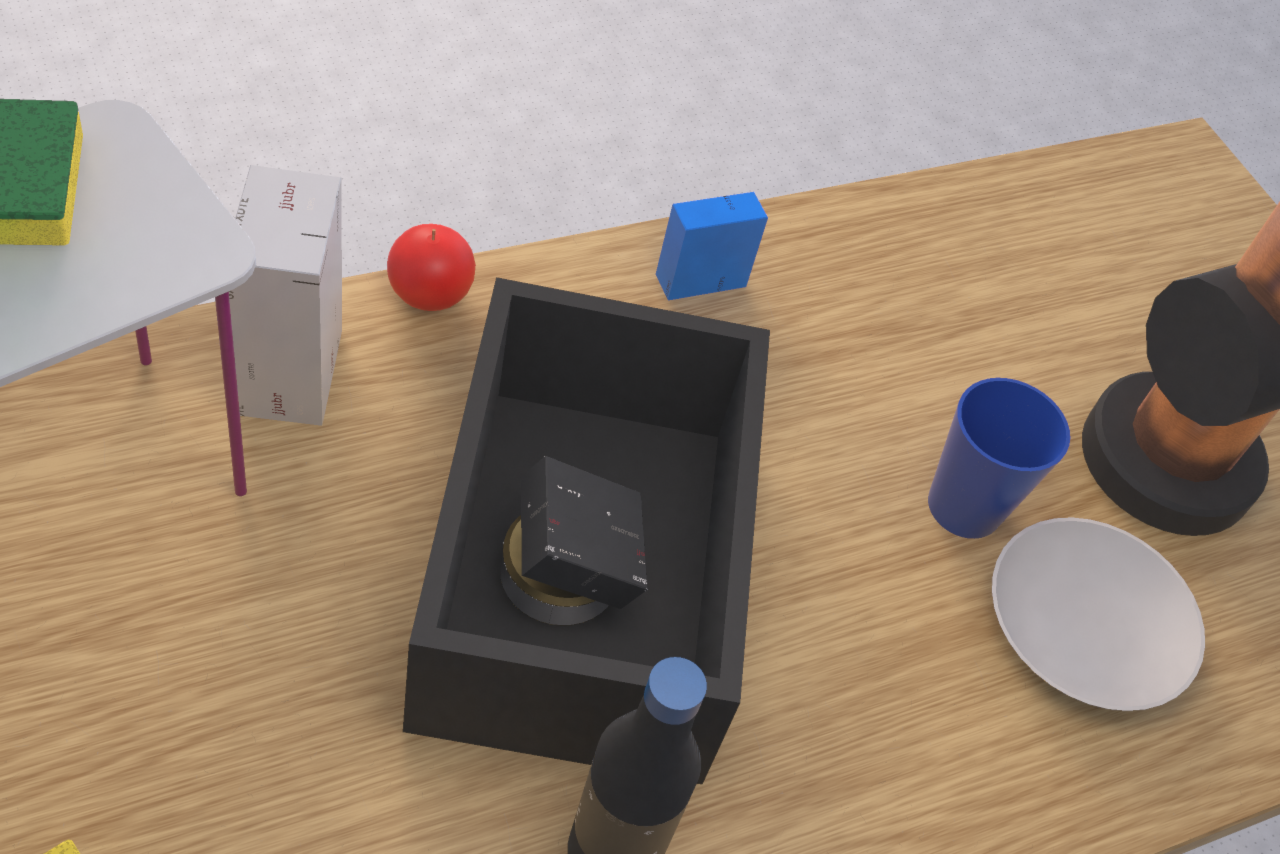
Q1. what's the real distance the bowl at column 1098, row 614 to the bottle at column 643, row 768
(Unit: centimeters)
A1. 46.0

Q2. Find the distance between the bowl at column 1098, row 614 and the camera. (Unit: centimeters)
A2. 111.4

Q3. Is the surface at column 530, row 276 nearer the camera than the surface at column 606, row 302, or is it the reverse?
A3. surface at column 606, row 302

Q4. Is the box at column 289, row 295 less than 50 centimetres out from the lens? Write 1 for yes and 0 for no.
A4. 0

